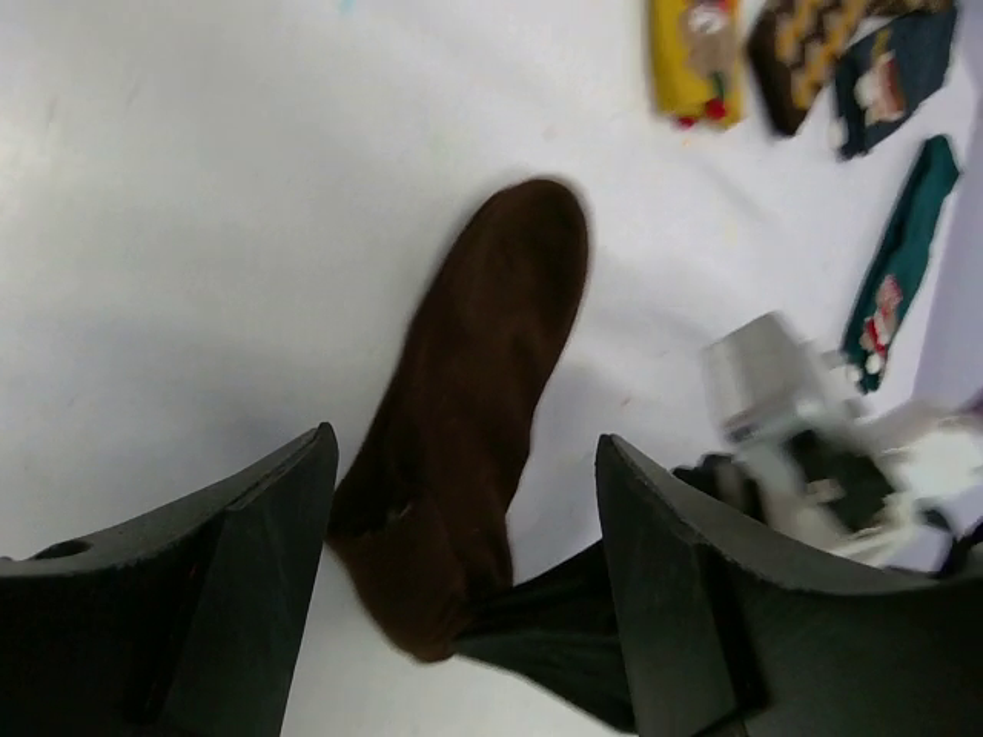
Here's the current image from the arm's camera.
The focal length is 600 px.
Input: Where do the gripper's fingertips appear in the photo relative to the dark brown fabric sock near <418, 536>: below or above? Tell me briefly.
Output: The gripper's fingertips appear above the dark brown fabric sock near <418, 536> in the photo.
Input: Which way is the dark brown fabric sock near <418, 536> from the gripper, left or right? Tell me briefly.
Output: The dark brown fabric sock near <418, 536>? left.
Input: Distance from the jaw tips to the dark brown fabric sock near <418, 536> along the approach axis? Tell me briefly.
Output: I'd say 0.6 inches.
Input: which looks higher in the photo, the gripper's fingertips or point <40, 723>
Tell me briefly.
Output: The gripper's fingertips are higher in the photo.
